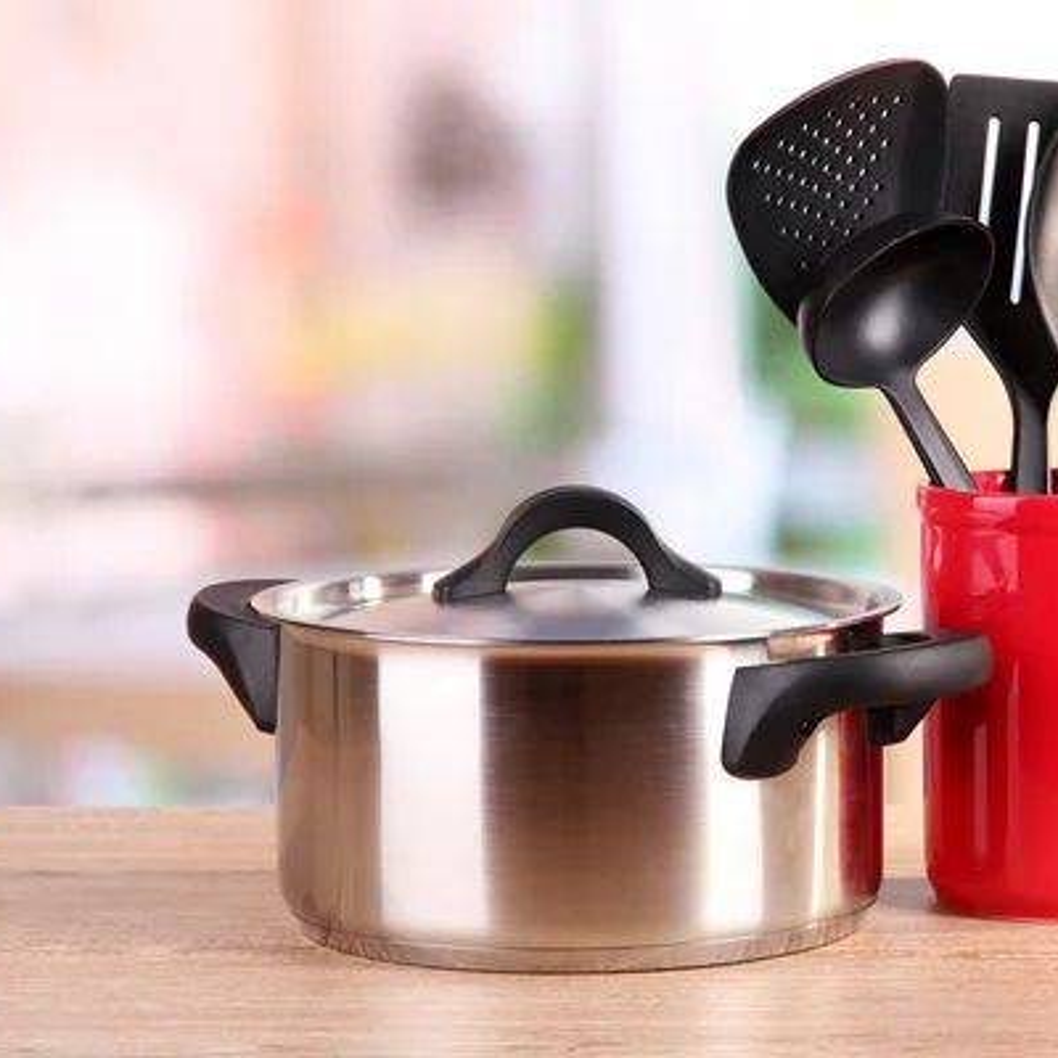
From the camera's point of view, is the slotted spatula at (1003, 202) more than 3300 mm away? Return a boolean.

false

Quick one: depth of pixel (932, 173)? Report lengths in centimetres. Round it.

133

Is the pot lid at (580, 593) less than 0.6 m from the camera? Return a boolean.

false

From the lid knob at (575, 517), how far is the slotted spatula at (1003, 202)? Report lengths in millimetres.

201

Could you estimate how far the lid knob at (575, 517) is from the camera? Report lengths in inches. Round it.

51

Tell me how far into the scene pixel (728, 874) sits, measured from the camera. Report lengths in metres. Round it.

1.23

